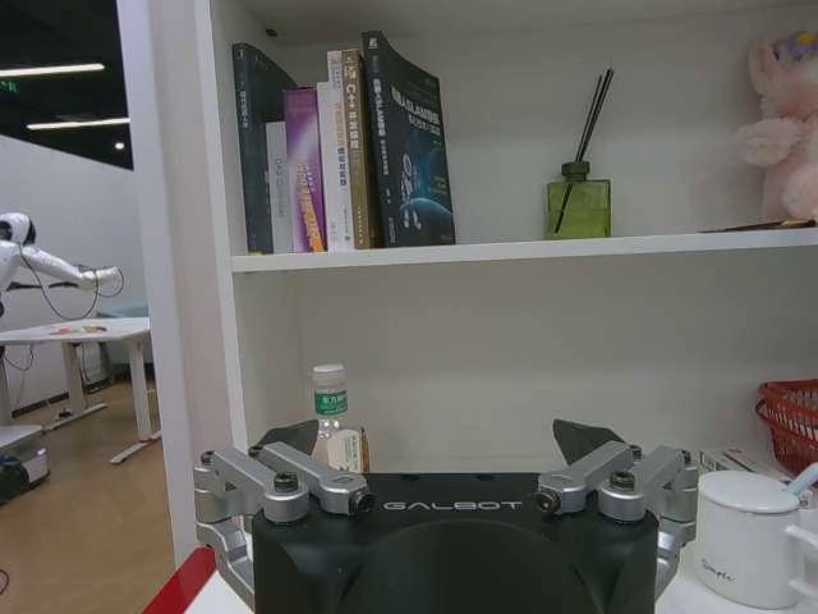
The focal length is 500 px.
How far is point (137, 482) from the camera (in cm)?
263.8
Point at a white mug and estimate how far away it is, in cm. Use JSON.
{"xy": [750, 540], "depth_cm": 45.5}
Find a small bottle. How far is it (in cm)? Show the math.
Pixel: (580, 216)
Opposite edges: (548, 200), (610, 200)
Size in pixels = 610 − 548 = 62 px
Physical size ≈ 8.9 cm
Depth = focal length × physical size / size in pixels = 500 × 8.9 / 62 = 71.8 cm
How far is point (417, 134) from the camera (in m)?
0.691
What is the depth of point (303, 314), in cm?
83.5
